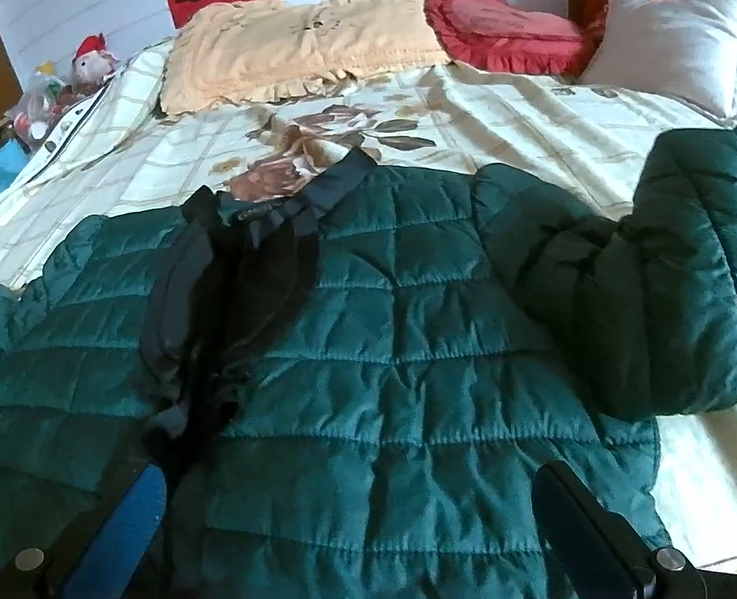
Is the spot at pixel 50,191 more remote from the camera than the spot at pixel 319,488? (yes/no)
Yes.
What's the length of the vector from the spot at pixel 367,256 to the dark green quilted jacket at 396,404 (meters)?
0.110
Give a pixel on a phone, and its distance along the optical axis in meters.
Not in view.
In this picture, how far from the camera is the yellow pillow at 296,44 (meters)?
0.834
Locate the bed with one point.
585,136
